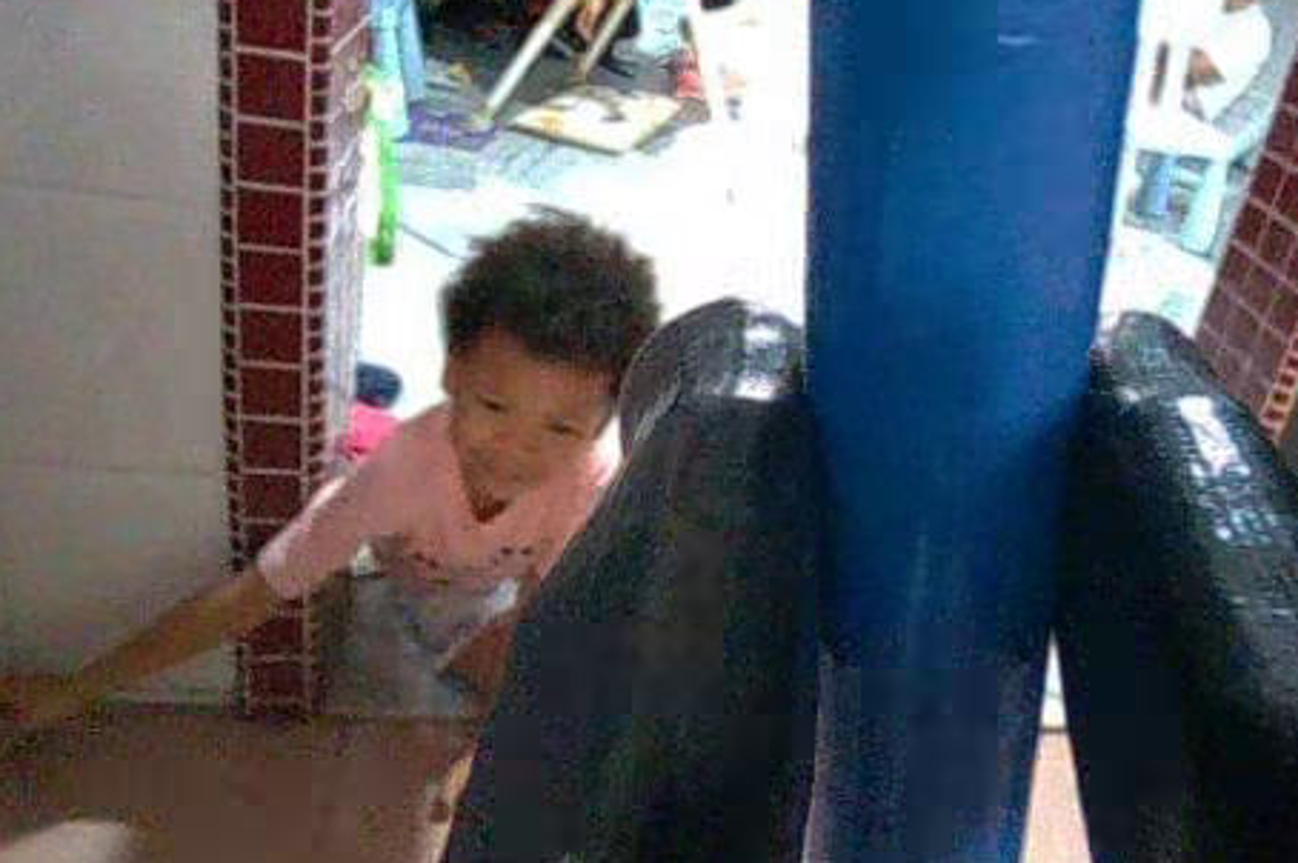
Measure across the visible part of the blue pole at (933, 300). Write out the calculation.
Physical span ≈ 1.9 cm
Opposite edges: (809, 298), (1095, 304)
Span in pixels = sqrt((1095 - 809)^2 + (304 - 298)^2) = 286 px
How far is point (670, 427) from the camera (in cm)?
7.4
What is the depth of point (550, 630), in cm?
6.3
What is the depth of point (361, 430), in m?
1.277
